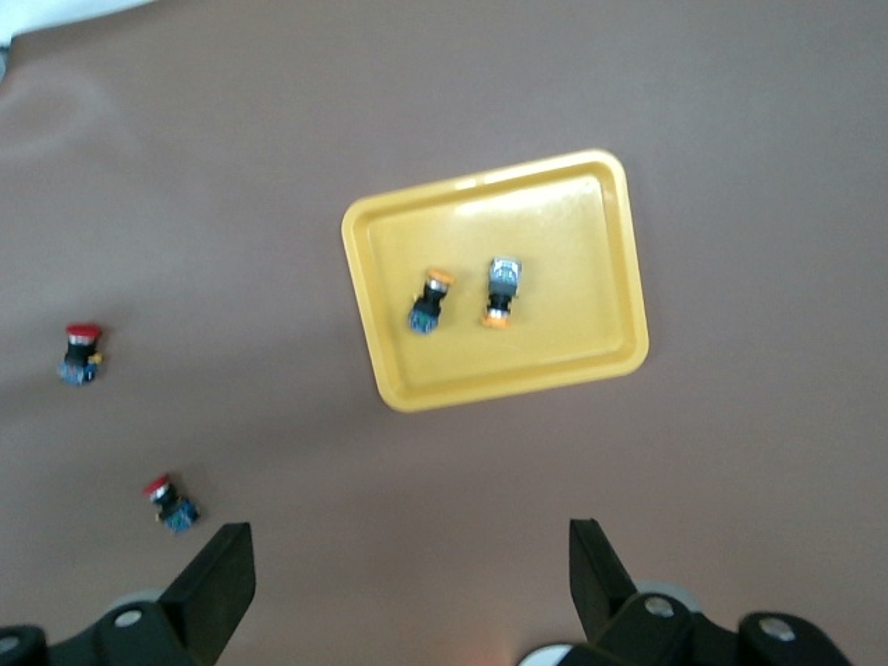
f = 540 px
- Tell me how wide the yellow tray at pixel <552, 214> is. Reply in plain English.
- I'd say 33.2 centimeters.
